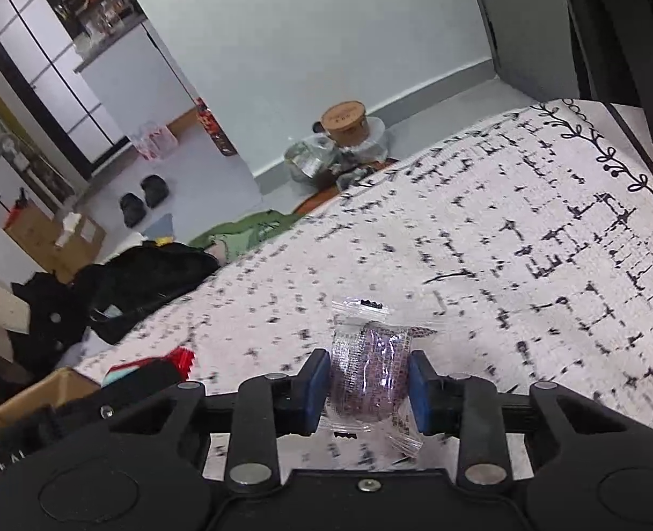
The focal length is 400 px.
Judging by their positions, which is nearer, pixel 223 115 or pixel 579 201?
pixel 579 201

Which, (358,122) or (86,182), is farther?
(86,182)

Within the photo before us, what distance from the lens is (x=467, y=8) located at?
1022mm

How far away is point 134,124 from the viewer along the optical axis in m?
2.152

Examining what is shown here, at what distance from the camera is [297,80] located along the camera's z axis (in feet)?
3.686

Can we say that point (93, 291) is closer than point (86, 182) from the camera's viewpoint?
Yes

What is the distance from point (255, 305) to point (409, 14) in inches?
43.40

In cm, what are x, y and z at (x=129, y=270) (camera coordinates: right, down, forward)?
(-54.5, 1.5, 100.9)

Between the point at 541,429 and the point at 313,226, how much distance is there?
0.265 metres

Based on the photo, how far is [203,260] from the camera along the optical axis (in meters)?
1.078

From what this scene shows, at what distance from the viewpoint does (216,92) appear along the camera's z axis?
1098 mm

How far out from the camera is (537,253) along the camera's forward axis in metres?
0.215

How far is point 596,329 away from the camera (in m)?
0.170

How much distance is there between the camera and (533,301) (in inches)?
7.81

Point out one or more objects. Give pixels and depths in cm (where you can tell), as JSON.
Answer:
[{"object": "purple snack", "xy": [372, 376], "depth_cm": 13.0}, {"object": "red packet", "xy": [183, 362]}, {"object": "cloth", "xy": [546, 257], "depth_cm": 20.9}]

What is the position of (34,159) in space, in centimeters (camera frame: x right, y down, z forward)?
(-220.4, -76.5, 231.9)

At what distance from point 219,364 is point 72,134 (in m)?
3.079

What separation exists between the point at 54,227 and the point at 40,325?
2.660ft
